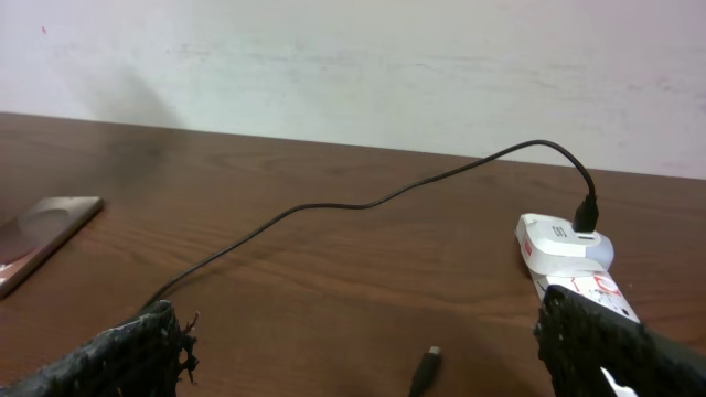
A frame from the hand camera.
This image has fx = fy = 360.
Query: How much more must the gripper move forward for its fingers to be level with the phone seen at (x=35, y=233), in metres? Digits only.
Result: 0.256
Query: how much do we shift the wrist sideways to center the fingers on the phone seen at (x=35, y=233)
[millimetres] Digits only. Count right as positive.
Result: -339
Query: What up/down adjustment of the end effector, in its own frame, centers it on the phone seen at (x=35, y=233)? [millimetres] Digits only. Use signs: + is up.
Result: -123
